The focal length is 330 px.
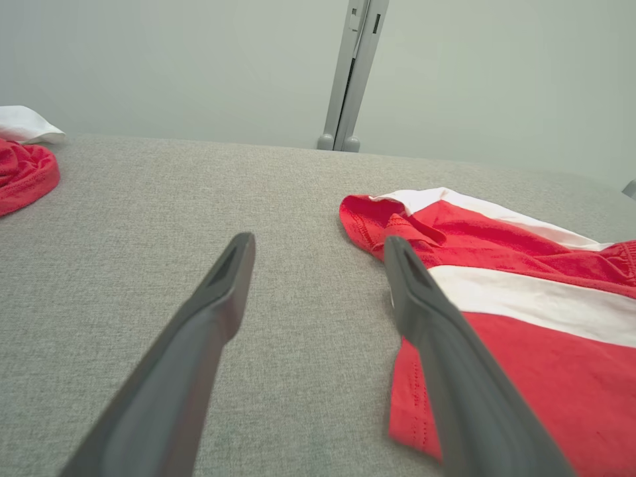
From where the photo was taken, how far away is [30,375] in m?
0.164

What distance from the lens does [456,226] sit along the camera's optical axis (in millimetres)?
305

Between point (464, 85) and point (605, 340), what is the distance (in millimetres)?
680

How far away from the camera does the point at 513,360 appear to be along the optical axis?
0.680 feet

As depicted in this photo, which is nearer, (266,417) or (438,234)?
(266,417)

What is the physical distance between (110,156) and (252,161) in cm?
15.0

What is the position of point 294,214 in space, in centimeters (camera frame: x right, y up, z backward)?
(-2.1, 2.2, -29.8)

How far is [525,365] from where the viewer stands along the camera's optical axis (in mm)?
207

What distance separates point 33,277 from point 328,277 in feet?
0.657

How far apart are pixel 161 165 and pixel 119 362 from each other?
0.699 feet

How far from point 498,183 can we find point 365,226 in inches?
10.46

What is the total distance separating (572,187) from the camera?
0.491 metres

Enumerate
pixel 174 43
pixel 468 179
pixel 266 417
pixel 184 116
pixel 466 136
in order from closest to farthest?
pixel 266 417, pixel 468 179, pixel 174 43, pixel 184 116, pixel 466 136

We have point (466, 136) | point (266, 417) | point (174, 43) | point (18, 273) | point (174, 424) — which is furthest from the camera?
point (466, 136)

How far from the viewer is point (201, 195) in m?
0.297

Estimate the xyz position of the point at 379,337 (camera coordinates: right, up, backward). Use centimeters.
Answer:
(4.2, -6.6, -22.0)

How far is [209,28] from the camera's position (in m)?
0.584

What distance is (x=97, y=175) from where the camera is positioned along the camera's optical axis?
29.6 cm

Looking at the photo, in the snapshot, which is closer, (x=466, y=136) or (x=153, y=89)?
(x=153, y=89)

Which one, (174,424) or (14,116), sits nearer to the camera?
(174,424)

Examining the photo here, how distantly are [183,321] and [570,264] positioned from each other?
334mm

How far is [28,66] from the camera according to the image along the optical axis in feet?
1.860

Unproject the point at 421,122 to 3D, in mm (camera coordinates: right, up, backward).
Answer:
(256, 286, -791)
